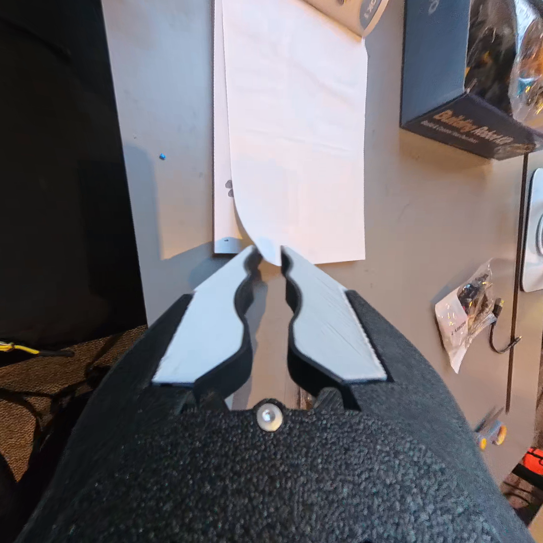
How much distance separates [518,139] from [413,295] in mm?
213

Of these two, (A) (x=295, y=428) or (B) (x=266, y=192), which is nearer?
(A) (x=295, y=428)

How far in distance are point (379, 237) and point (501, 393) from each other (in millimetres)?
457

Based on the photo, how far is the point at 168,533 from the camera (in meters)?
0.037

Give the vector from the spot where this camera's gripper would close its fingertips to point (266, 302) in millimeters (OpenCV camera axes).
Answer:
(-3, 39, 29)

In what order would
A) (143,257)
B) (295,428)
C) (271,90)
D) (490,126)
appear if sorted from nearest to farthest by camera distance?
(295,428), (143,257), (271,90), (490,126)

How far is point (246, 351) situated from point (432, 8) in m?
0.327

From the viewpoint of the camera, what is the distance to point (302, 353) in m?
0.071

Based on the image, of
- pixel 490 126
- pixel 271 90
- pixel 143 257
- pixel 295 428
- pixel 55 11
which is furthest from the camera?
pixel 490 126

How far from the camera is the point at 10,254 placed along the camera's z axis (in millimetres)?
172

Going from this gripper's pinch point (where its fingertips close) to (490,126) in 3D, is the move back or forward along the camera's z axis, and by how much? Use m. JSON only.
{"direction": "forward", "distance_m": 0.079}

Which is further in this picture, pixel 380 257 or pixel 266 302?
pixel 380 257

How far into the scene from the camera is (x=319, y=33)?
6.93 inches

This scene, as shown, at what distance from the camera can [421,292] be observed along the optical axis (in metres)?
0.280

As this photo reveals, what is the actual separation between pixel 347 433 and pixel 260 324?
13.5 centimetres

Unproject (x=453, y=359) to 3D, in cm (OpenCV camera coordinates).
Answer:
(25.3, 12.2, 31.6)

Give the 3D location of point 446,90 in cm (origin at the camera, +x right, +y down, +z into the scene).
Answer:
(15.1, -15.6, 19.7)

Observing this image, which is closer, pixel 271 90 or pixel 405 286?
pixel 271 90

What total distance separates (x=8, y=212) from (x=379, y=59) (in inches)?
13.42

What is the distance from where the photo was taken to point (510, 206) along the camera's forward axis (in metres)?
0.377

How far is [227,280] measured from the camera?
0.103 meters

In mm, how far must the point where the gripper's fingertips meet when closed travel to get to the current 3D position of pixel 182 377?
102

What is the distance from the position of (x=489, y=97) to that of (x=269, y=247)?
0.985 feet

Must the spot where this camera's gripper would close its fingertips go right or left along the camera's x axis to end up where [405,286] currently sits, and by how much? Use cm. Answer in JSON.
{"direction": "right", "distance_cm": 15.6}

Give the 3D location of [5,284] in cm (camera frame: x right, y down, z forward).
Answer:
(-20.0, 1.0, 17.2)

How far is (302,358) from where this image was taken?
0.228 ft

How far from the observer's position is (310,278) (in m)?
0.105
